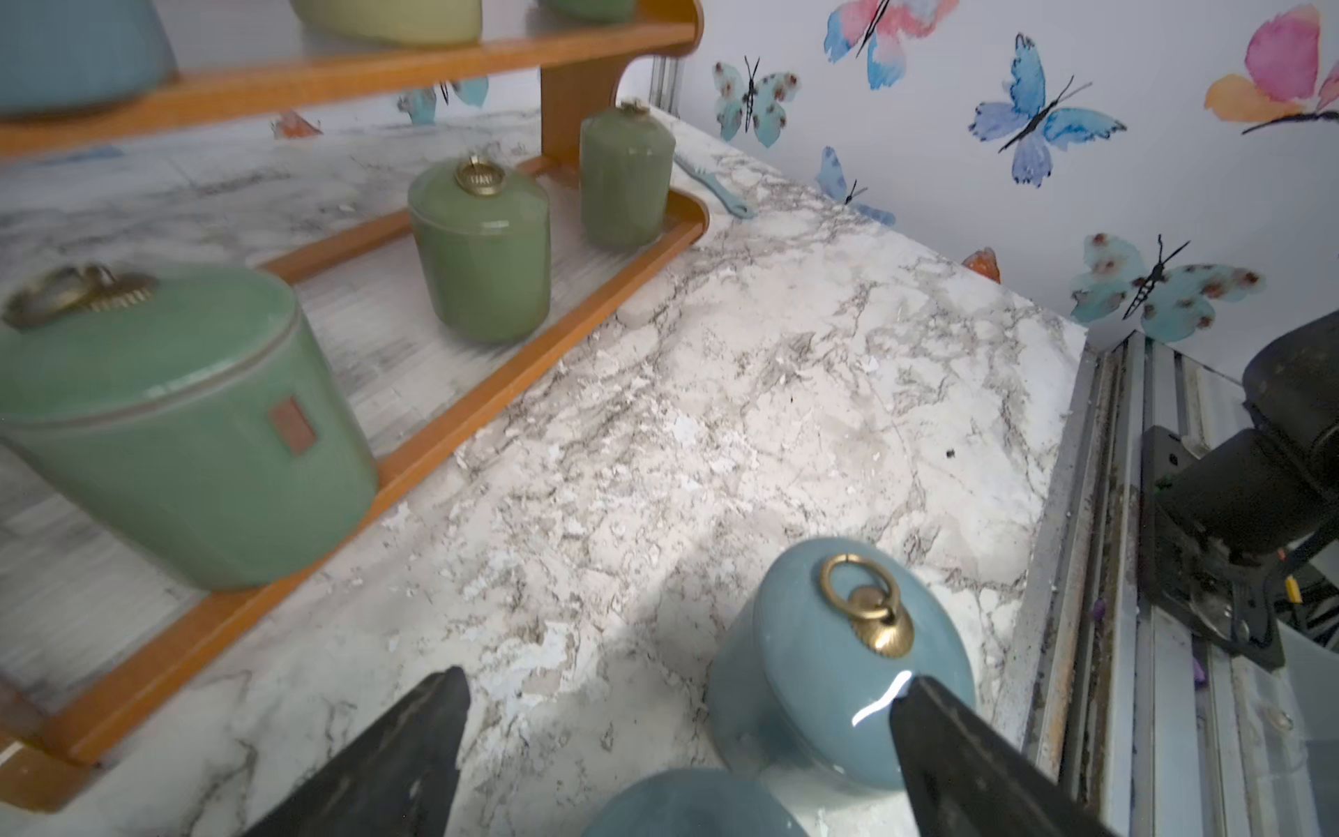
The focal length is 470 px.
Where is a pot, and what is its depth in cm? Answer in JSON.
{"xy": [625, 137], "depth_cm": 34.5}
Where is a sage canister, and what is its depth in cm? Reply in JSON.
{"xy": [174, 408], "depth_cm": 12.9}
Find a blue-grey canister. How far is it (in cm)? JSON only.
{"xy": [844, 626], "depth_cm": 14.3}
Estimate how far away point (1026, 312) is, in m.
0.526
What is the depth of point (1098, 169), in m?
0.512
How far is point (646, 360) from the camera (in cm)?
34.3
